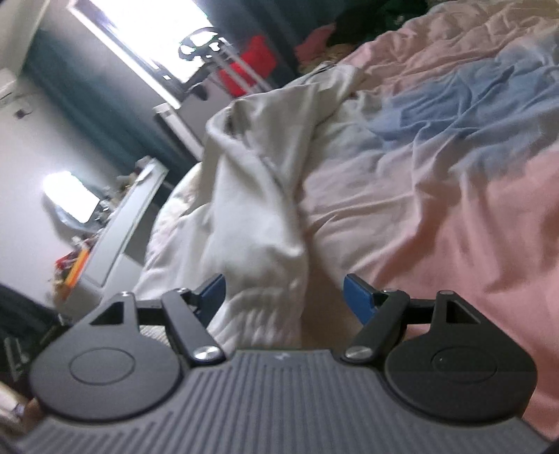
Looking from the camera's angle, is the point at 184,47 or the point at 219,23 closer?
the point at 184,47

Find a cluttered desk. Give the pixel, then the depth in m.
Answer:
(115, 217), 1.287 m

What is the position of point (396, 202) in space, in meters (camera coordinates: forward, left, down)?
(0.234, -0.105, -0.017)

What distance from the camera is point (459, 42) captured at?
302mm

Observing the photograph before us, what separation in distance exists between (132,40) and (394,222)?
2.091 meters

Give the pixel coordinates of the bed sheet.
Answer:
(437, 182)

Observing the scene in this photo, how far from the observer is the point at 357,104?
0.394 meters

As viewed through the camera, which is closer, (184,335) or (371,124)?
(184,335)

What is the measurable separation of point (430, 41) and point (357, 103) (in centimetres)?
22.6

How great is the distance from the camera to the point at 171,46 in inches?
56.04

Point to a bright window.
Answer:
(147, 35)

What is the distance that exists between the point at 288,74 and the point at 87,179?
162.7cm

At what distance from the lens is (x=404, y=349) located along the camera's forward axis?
0.054m

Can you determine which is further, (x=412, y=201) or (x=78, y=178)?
(x=78, y=178)

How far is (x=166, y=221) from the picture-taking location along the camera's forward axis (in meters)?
0.631

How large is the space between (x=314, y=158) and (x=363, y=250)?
200 mm

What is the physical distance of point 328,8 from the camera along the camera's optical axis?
113.1 centimetres

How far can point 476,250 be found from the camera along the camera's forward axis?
6.06 inches

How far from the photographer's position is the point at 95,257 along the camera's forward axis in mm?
1072

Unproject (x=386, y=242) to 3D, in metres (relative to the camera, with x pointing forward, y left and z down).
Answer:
(0.208, -0.085, 0.020)
